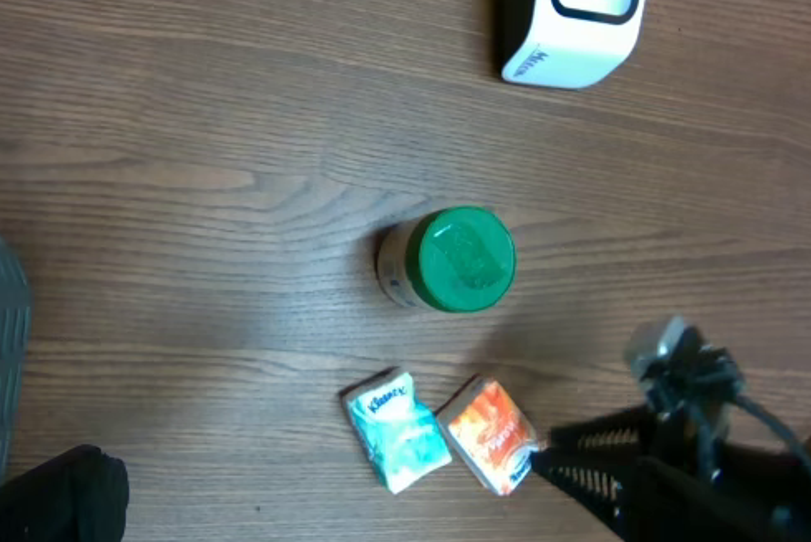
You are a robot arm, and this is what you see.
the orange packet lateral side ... Right.
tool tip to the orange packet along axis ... 237 mm.
